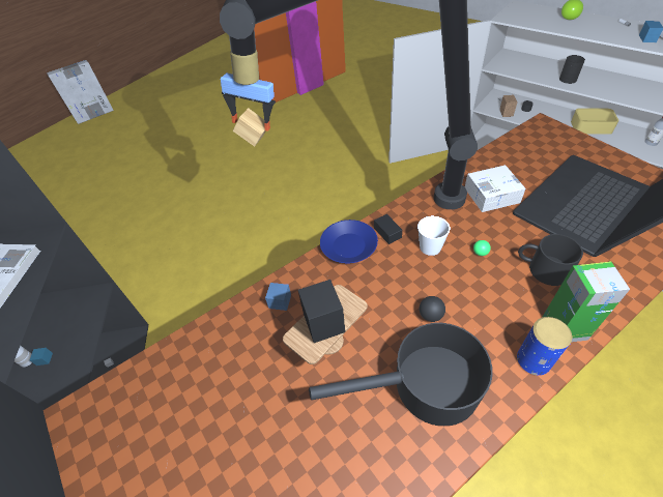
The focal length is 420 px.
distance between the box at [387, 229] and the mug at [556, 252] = 40.6 cm.
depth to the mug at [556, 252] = 99.6 cm.
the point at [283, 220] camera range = 207.0 cm.
